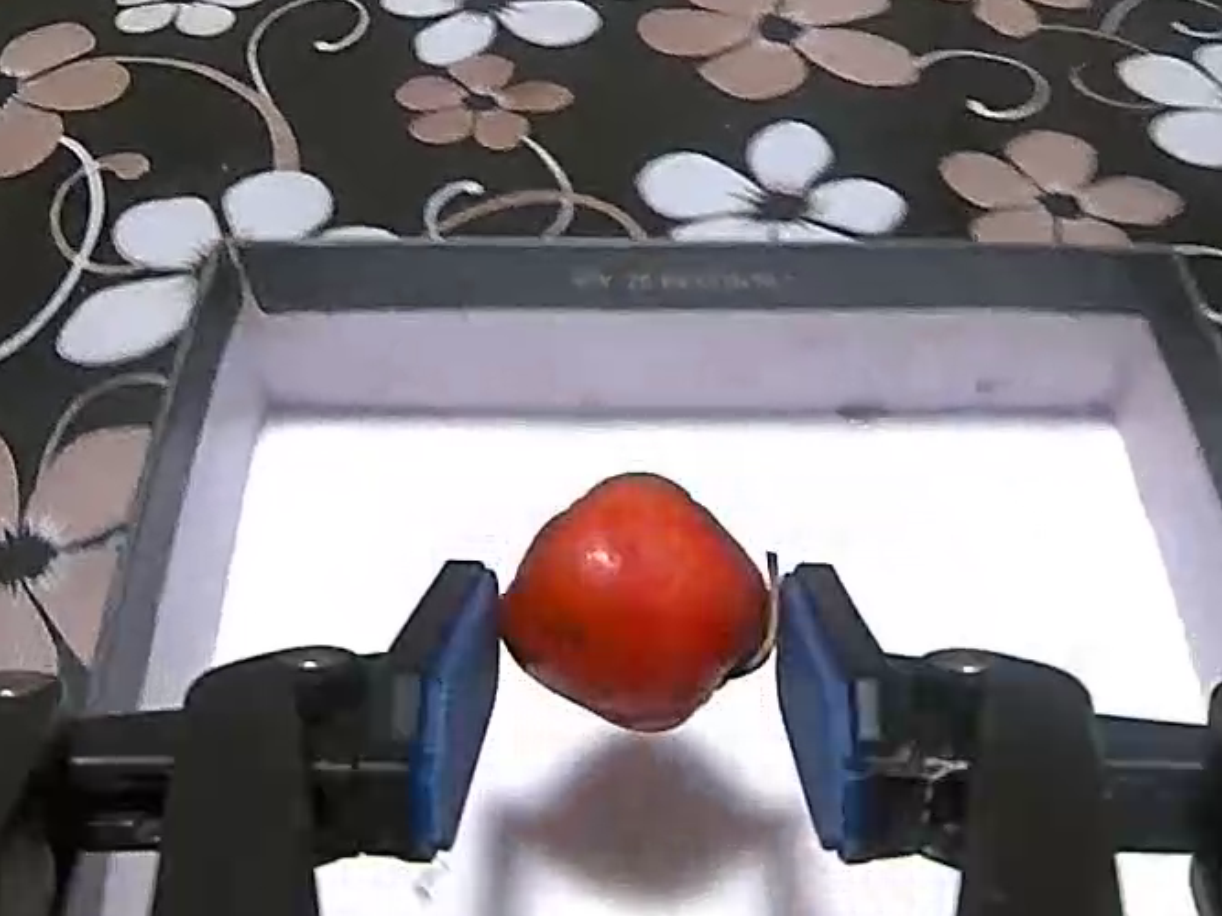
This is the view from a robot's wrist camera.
[request] For the red fruit near (631, 621) to end up at the open dark-rimmed box near (1215, 391), does it shift right or left?
[reply] right
[request] Compared to the red fruit near (631, 621), is the open dark-rimmed box near (1215, 391) down or up on screen?
[reply] up
[request] Should the open dark-rimmed box near (1215, 391) go down or up in the frame in order to reach the floral cloth near (277, 8)?
[reply] up
[request] Considering the gripper fingers open to 4.9 cm, is the red fruit near (631, 621) narrow enough to fit between them? (Y/N)
[reply] Y
[request] For a robot that picked up the open dark-rimmed box near (1215, 391), which way would it carry it to reach the floral cloth near (277, 8), left or right in the frame?
[reply] left
[request] So to get the red fruit near (631, 621) to the open dark-rimmed box near (1215, 391), are we moving it closer to the camera or farther from the camera?
[reply] farther
[request] When the open dark-rimmed box near (1215, 391) is moved over to the floral cloth near (277, 8), does it end up farther from the camera or closer to it?
[reply] farther
